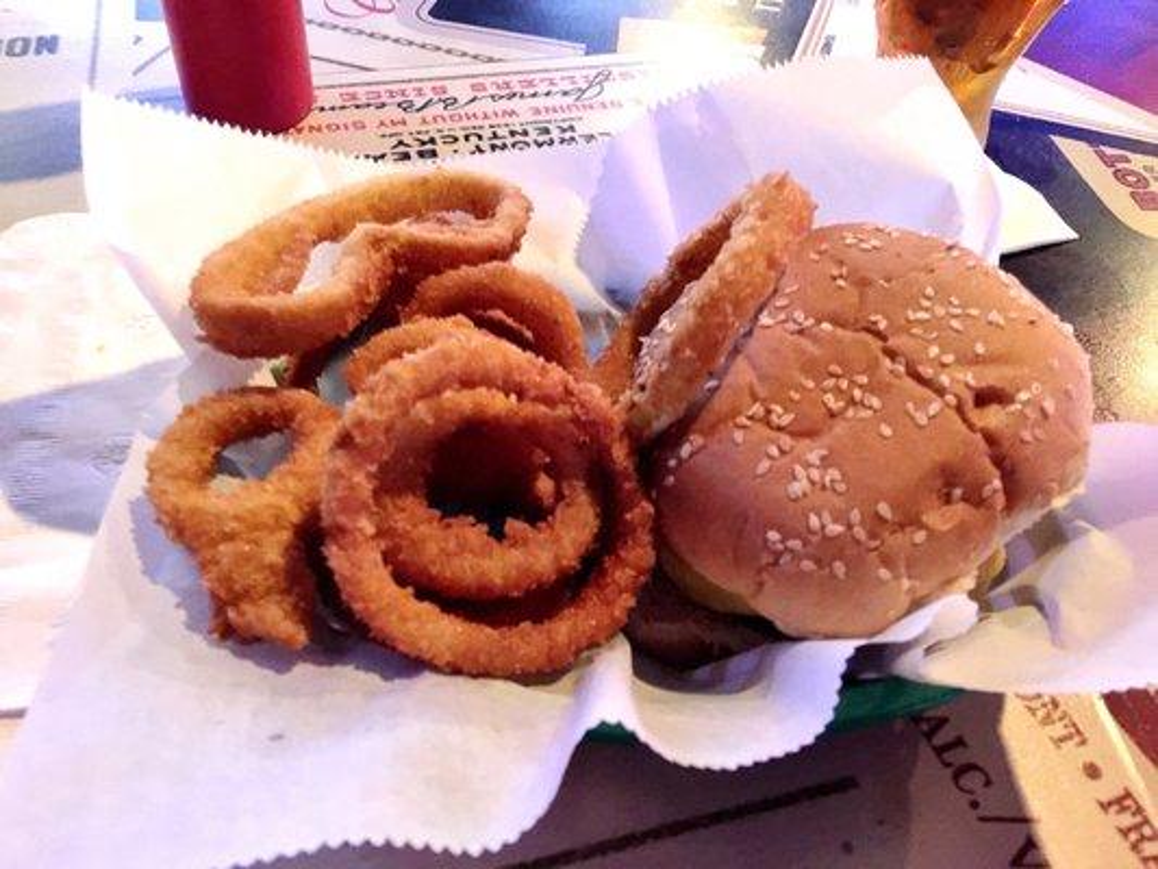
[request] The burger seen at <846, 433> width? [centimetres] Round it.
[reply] 11 cm
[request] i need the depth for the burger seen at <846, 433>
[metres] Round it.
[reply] 0.36 m
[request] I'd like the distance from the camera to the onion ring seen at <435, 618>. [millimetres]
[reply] 348 mm
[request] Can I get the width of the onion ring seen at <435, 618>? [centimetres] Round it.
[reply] 7 cm
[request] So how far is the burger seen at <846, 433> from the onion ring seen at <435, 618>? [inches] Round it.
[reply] 4 in
